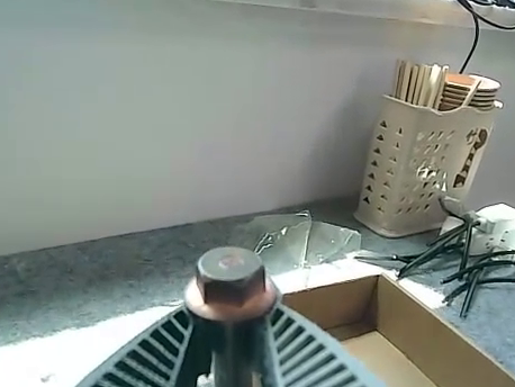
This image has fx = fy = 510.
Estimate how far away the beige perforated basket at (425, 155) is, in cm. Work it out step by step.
True size: about 15.7 cm
Opposite edges: (398, 236), (439, 111)
Size in the image = sqrt((439 - 398)^2 + (236 - 111)^2) = 132 px
Depth = focal length * true size / size in the image = 510 * 15.7 / 132 = 60.7 cm
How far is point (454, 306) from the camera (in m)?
0.52
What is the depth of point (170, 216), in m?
0.57
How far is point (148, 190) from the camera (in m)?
0.54
